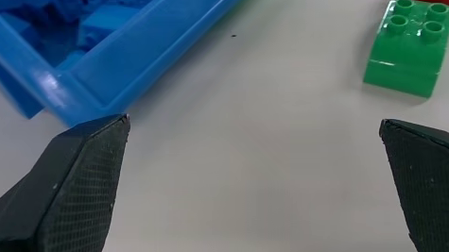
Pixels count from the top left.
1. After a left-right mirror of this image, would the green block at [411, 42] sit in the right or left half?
left
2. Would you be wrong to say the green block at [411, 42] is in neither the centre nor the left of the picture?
no
